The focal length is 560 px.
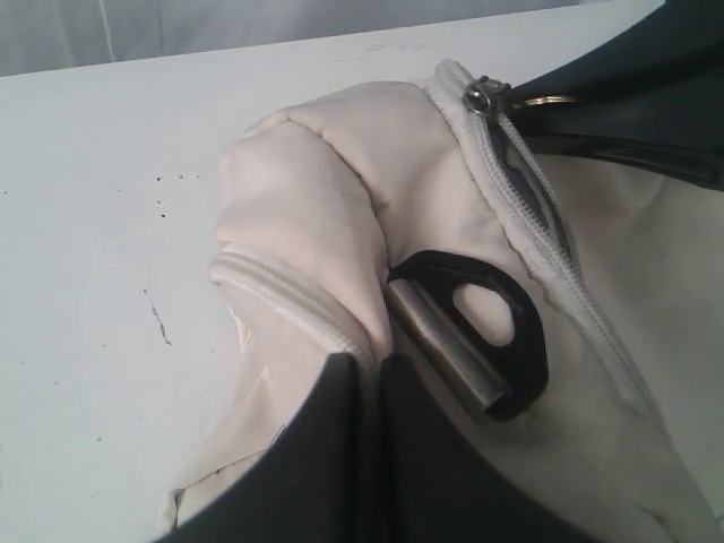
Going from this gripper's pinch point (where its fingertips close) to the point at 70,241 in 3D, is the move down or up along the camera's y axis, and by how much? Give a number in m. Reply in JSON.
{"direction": "up", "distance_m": 0.035}

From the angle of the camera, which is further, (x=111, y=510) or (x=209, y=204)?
(x=209, y=204)

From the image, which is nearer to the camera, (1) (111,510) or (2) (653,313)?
(1) (111,510)

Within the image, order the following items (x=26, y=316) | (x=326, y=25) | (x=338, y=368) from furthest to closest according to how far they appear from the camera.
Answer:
(x=326, y=25), (x=26, y=316), (x=338, y=368)

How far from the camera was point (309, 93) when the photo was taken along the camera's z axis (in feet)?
1.57

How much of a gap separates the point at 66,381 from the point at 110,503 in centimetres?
6.8

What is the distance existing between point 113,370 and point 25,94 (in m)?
0.24

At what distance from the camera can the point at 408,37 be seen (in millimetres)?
563

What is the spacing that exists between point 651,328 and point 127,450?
30.6cm

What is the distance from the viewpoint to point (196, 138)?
0.42 meters

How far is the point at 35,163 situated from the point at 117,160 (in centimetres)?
5.0

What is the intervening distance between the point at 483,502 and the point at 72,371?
0.930ft

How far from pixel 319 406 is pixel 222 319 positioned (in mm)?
247

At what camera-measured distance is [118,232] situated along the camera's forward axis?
353mm

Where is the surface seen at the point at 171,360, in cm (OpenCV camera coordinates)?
(-10.3, 6.2, 30.7)

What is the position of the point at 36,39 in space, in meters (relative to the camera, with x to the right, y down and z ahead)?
(-0.279, -0.179, 0.485)

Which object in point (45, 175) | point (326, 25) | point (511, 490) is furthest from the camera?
point (326, 25)

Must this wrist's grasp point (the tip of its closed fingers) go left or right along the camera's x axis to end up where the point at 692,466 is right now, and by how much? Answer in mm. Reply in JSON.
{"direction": "right", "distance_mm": 181}

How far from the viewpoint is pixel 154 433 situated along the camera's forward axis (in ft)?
0.93

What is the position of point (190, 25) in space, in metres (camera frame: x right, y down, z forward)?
(-0.163, -0.213, 0.541)

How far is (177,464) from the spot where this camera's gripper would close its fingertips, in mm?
195

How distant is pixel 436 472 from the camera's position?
0.243ft

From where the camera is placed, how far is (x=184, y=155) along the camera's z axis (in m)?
0.41

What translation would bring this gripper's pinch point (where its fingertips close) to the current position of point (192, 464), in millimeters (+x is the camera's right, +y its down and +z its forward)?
(-83, 74, 154)

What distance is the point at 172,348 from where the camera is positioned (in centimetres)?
31.1

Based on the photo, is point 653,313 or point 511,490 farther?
point 653,313

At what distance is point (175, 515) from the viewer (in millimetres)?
262
